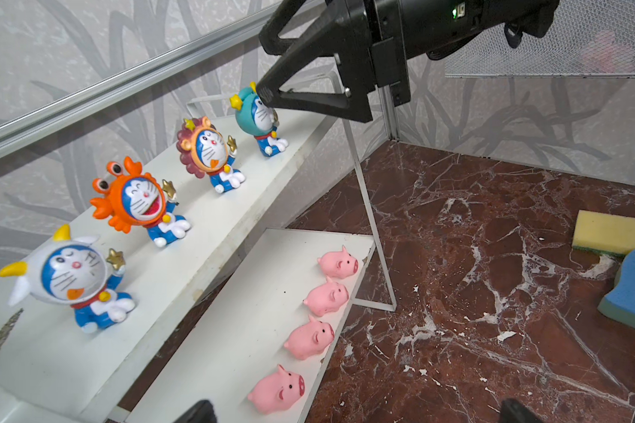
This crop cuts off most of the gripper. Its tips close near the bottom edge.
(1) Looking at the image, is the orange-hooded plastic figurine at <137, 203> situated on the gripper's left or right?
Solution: left
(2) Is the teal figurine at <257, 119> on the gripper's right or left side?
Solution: left
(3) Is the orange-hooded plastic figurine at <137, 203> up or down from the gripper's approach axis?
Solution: up
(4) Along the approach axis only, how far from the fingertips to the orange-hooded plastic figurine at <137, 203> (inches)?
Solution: approx. 3.9 inches
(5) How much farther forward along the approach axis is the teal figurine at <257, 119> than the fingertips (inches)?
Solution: approx. 6.8 inches
